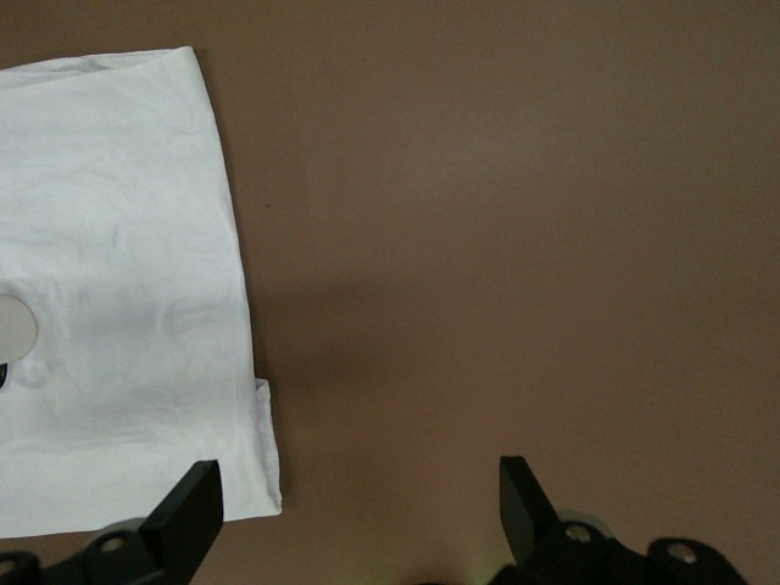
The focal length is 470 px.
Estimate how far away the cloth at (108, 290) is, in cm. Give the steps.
True size ≈ 28.5 cm
Opposite edges: (19, 298), (244, 280)
Apparent size = √((244 − 19)² + (298 − 280)²) = 226 px
Distance = focal length × true size / apparent size = 470 × 28.5 / 226 = 59.3 cm
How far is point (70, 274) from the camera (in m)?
0.59
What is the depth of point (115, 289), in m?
0.59
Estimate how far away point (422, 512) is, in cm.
64.6
